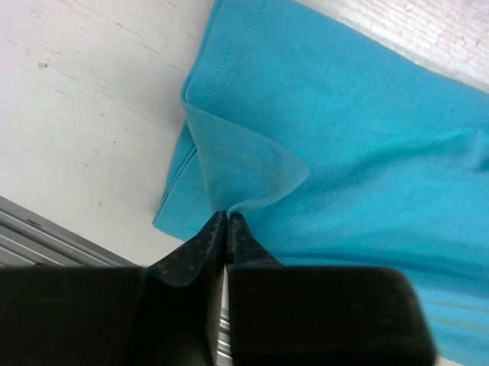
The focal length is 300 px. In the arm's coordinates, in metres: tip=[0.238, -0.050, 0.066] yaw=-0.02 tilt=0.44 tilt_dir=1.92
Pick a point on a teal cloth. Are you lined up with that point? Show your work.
Teal cloth: pixel (348, 152)
Spot straight below the gripper: (240, 187)
Offset right in the image ≈ 0.061 m
Offset up in the image ≈ 0.023 m
Image right, in the arm's axes = (cos(yaw), sin(yaw)) = (cos(-0.02), sin(-0.02)) = (1.000, -0.020)
Image up, in the arm's axes = (-sin(yaw), cos(yaw)) = (0.020, 1.000)
Move = offset right × image right + offset up × image up = 0.061 × (1.000, -0.020) + 0.023 × (0.020, 1.000) = (0.061, 0.022) m
New position = tip + move = (0.238, -0.050) + (0.061, 0.022) = (0.299, -0.028) m
Distance to move = √(0.061² + 0.022²) = 0.065 m
Lined up (within 0.02 m)? 0.065 ≥ 0.02, so no
